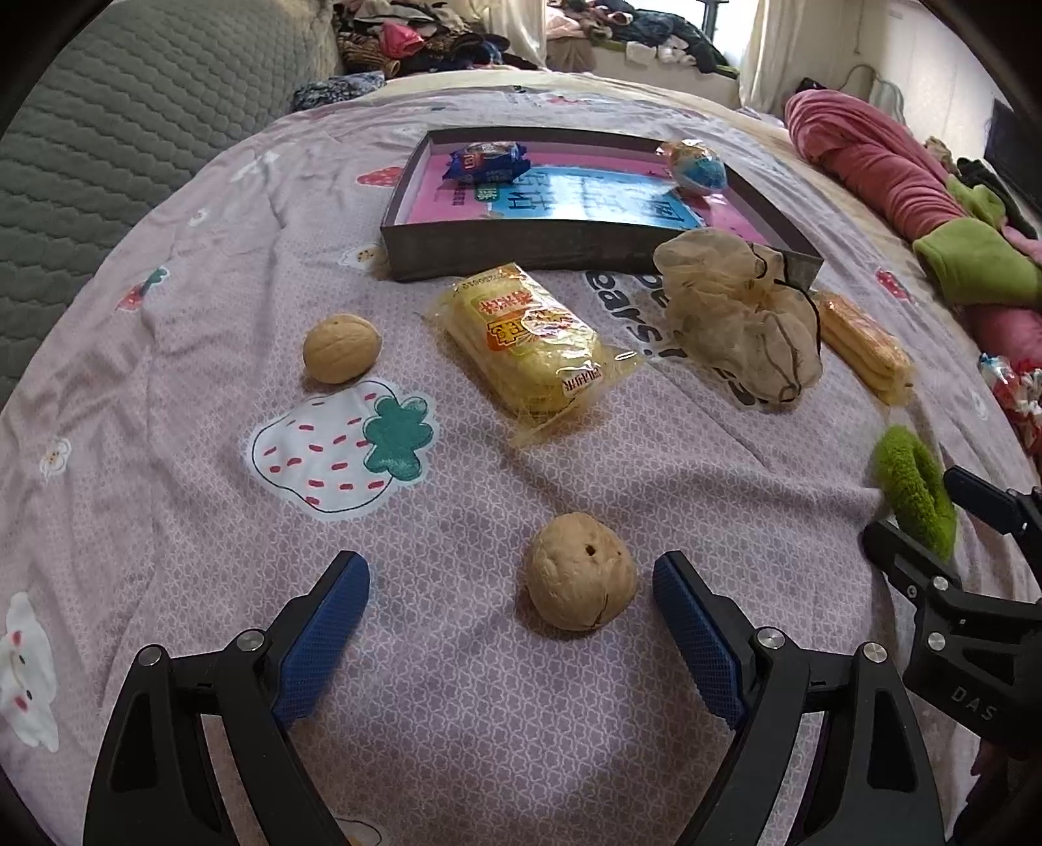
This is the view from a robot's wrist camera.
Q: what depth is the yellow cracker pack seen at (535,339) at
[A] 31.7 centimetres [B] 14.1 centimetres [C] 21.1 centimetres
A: [B] 14.1 centimetres
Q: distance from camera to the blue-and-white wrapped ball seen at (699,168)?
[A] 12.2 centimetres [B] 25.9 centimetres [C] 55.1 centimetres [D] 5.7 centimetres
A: [B] 25.9 centimetres
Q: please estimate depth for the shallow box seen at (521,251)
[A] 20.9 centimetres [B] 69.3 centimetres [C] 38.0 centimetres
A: [A] 20.9 centimetres
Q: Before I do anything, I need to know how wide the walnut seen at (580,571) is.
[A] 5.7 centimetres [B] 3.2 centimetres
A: [B] 3.2 centimetres
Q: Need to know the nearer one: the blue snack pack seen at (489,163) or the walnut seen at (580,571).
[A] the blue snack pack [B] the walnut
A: [B] the walnut
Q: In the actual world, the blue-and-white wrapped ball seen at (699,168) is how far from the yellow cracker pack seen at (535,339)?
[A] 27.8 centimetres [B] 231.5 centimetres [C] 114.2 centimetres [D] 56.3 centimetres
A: [A] 27.8 centimetres
